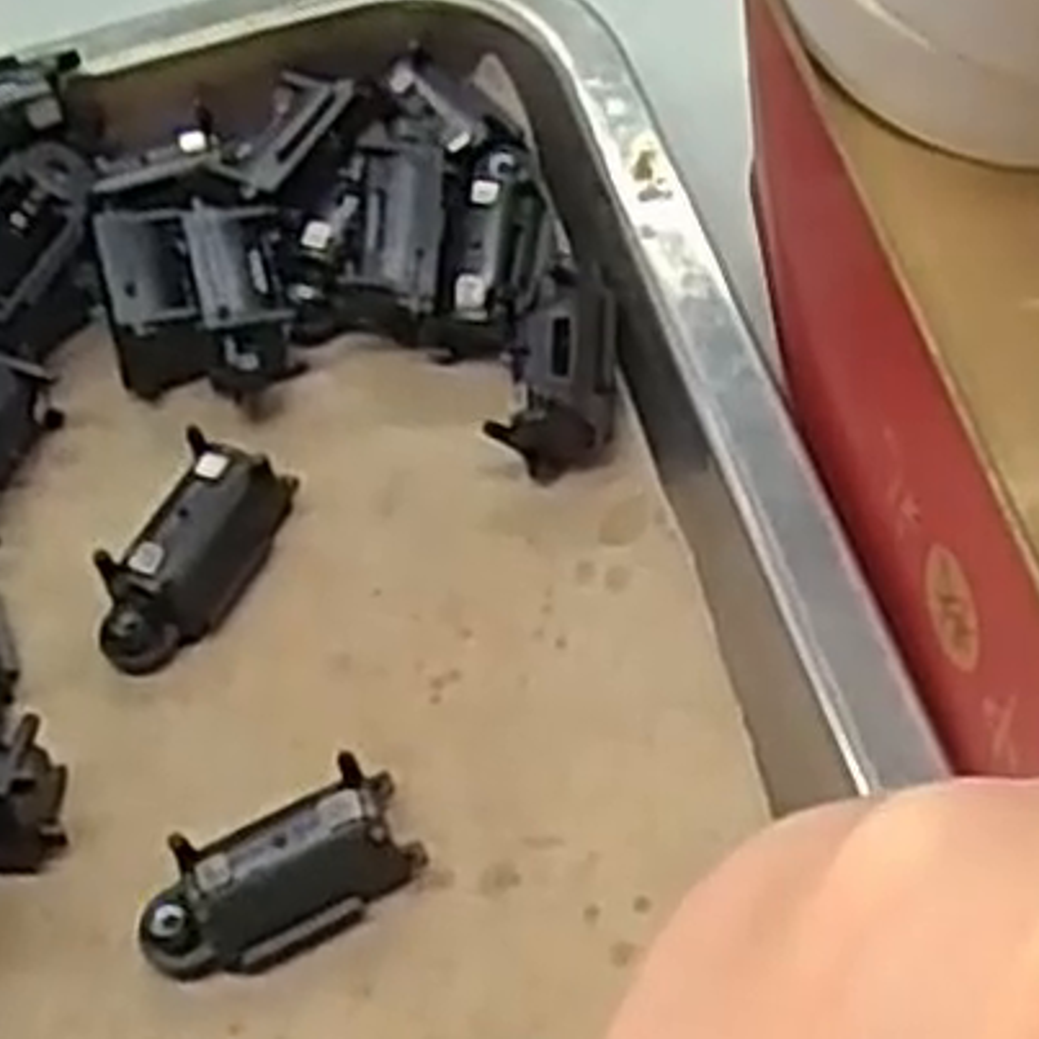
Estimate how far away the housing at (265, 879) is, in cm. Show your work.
Opposite edges: (137, 939), (390, 816)
Real span ≈ 3.7 cm
Span in the image = √((390 − 137)² + (939 − 816)²) = 281 px
Focal length ≈ 1890 px
Distance from the camera = focal length × real span / span in the image = 1890 × 3.7 / 281 = 24.9 cm
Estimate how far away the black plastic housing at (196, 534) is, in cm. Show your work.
Opposite edges: (264, 455), (108, 661)
Real span ≈ 3.8 cm
Span in the image = √((264 − 108)² + (661 − 455)²) = 258 px
Distance from the camera = focal length × real span / span in the image = 1890 × 3.8 / 258 = 27.8 cm
